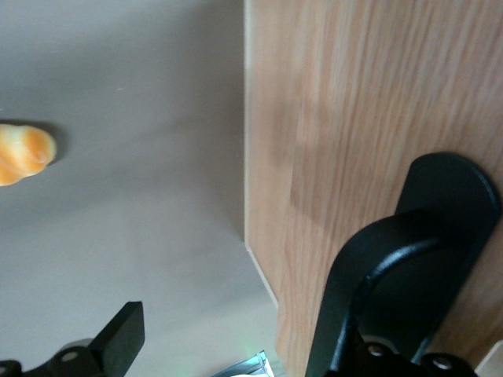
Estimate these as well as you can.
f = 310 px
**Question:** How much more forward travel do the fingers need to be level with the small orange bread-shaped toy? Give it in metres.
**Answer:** Close to 0.107 m.

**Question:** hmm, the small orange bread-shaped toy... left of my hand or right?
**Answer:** Easy: left.

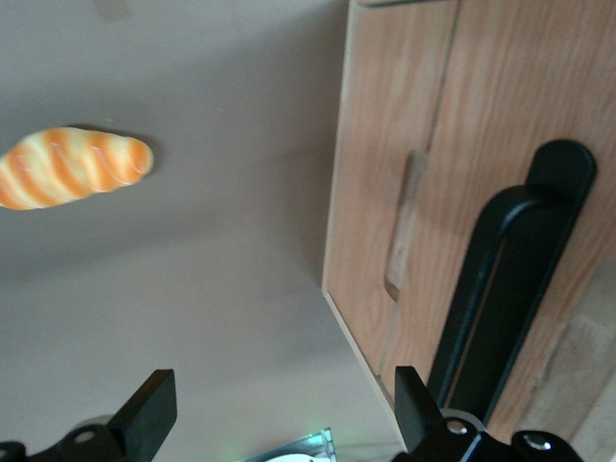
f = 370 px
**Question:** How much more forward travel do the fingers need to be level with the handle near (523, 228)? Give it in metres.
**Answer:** Close to 0.019 m.

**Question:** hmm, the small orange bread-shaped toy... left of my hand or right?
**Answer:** Easy: left.

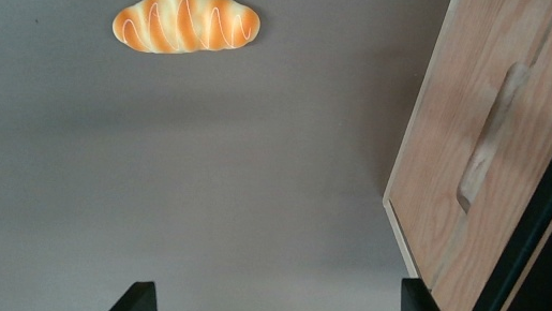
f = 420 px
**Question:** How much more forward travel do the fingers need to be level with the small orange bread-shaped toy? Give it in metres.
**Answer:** Close to 0.239 m.

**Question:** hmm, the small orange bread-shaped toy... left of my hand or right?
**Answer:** Easy: left.

